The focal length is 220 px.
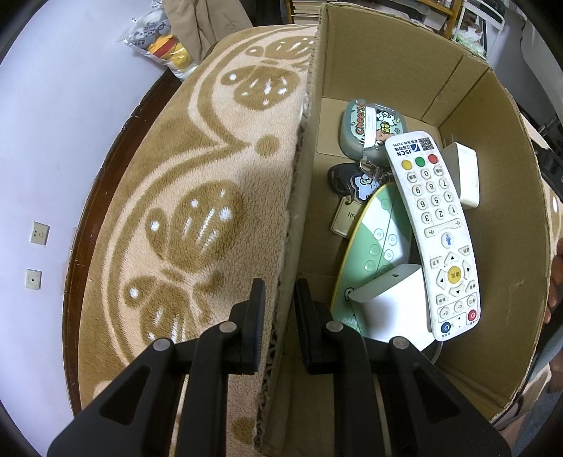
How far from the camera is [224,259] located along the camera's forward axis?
0.574ft

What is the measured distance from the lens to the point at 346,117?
150mm

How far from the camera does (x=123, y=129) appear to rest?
721 mm

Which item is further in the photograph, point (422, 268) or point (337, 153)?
point (337, 153)

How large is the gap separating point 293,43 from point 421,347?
39.6 centimetres

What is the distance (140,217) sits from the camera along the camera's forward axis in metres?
0.20

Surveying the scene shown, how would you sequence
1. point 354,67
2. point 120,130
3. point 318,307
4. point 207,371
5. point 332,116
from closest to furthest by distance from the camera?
point 207,371
point 318,307
point 354,67
point 332,116
point 120,130

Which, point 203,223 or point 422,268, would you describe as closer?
point 422,268

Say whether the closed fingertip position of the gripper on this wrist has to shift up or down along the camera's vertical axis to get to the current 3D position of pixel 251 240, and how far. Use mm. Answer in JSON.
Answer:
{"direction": "up", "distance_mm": 26}

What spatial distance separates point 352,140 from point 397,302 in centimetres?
11.8

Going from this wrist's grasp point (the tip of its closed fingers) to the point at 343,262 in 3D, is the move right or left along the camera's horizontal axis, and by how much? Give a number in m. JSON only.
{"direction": "right", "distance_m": 0.044}

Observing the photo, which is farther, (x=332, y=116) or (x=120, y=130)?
(x=120, y=130)

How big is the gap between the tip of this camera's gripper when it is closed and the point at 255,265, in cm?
4.4

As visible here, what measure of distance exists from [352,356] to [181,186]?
20.6 cm

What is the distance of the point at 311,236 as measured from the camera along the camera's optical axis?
0.16 m

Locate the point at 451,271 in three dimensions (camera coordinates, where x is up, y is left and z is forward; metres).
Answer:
(-0.026, -0.108, 0.102)

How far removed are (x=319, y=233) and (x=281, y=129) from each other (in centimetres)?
11.2

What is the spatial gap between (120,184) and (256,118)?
7.60 inches

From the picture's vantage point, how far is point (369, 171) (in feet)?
0.50

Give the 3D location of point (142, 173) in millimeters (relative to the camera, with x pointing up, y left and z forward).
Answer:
(67, 163, 219)

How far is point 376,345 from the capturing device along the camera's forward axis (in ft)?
0.23

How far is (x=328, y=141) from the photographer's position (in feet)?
0.56

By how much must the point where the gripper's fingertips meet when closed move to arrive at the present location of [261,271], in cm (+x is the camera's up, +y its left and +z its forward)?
(0.2, 1.3, 3.7)

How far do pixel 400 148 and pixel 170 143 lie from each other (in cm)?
23.8

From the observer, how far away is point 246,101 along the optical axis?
0.22 meters

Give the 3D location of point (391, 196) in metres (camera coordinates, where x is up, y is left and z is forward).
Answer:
(0.024, -0.084, 0.145)

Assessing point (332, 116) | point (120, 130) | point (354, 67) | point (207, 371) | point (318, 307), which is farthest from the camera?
point (120, 130)
